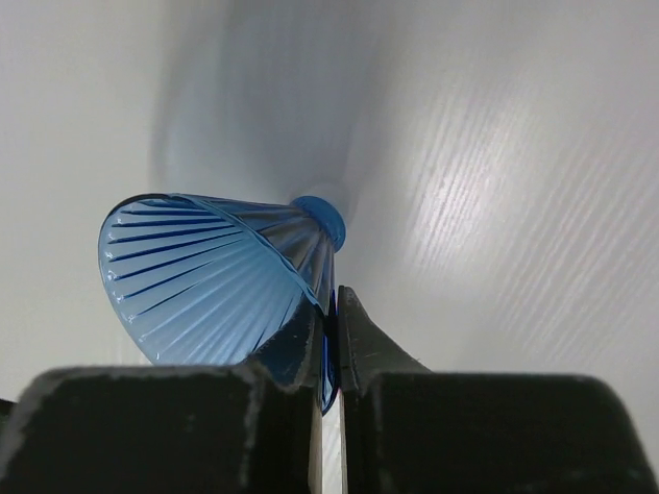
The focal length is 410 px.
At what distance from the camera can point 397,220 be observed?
0.196 m

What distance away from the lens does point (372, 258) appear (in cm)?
20.6

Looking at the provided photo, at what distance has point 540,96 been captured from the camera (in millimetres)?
165

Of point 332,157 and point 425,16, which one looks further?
point 332,157

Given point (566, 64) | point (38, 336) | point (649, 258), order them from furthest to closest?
point (38, 336) > point (649, 258) > point (566, 64)

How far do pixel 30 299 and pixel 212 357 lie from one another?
16.1cm

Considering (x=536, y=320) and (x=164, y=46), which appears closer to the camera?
(x=164, y=46)

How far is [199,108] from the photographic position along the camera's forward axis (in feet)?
0.611

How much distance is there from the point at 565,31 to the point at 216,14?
0.139m

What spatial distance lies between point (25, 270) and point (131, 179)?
9.9cm

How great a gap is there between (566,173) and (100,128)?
0.217 meters

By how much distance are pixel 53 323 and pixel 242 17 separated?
21.7 cm

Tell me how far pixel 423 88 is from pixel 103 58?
0.142 m

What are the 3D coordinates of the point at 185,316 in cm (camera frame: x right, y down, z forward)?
(-5.8, 2.8, 16.3)

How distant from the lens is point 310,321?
0.106 meters

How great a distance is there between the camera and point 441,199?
188 mm

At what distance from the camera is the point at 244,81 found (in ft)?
0.586

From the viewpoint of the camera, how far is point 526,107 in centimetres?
16.7

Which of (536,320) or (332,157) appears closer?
(332,157)

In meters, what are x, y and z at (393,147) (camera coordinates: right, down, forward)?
(0.029, -0.044, 0.182)

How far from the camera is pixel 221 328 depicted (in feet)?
0.554

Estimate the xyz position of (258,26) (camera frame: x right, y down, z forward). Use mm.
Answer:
(-30, -91, 169)

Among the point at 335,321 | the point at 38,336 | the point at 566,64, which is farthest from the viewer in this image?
the point at 38,336
